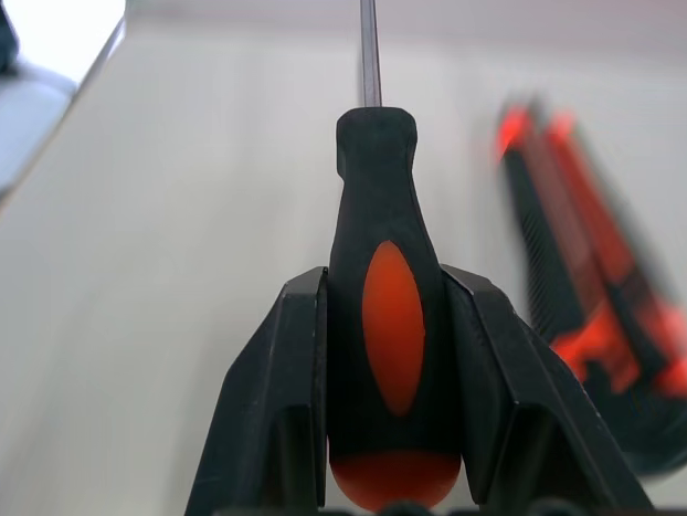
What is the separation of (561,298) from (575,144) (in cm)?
9.8

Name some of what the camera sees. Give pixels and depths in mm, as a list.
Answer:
- screwdriver (380, 269): 78 mm

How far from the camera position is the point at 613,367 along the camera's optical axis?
0.113 metres

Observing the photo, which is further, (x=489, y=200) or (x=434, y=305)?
(x=489, y=200)

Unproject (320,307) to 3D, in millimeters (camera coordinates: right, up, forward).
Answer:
(-4, -8, 72)

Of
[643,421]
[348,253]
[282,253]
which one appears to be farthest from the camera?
[282,253]

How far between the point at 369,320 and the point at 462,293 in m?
0.016

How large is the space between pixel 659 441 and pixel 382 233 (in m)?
0.085

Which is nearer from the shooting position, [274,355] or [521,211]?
[274,355]

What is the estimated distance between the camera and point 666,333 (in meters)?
0.115

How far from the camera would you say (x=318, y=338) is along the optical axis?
6.5cm

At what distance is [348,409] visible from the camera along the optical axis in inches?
2.80

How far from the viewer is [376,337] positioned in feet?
0.239

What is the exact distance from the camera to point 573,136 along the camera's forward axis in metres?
0.198

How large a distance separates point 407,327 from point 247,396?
28 mm

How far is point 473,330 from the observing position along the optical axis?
67 mm

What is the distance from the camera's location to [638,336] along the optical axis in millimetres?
115

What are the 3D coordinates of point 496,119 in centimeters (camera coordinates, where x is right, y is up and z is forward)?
(7.1, 6.4, 20.3)
